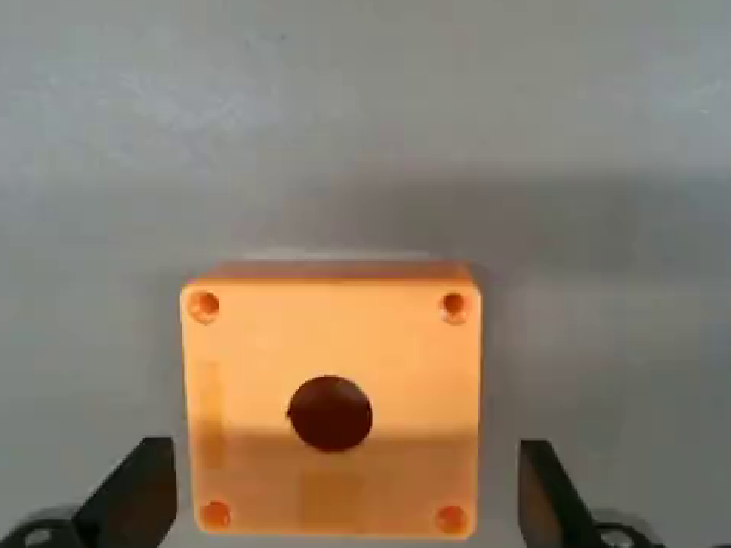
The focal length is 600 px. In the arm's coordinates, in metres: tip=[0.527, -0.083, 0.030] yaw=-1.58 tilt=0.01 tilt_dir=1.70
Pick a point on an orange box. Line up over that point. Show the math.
Orange box: pixel (333, 371)
Spot straight below the gripper: (350, 448)
Error right in the image ≈ -0.004 m
Error up in the image ≈ 0.021 m
Image right, in the arm's axes = (cos(yaw), sin(yaw)) = (cos(-1.58), sin(-1.58)) = (-0.009, -1.000)
Image up, in the arm's axes = (-sin(yaw), cos(yaw)) = (1.000, -0.009)
Move = error right × image right + error up × image up = -0.004 × (-0.009, -1.000) + 0.021 × (1.000, -0.009) = (0.021, 0.004) m
Target = tip + move = (0.527, -0.083) + (0.021, 0.004) = (0.548, -0.079) m
Distance to move = √(0.021² + 0.004²) = 0.021 m
Lined up before moving (within 0.02 m)? 0.021 ≥ 0.02, so no
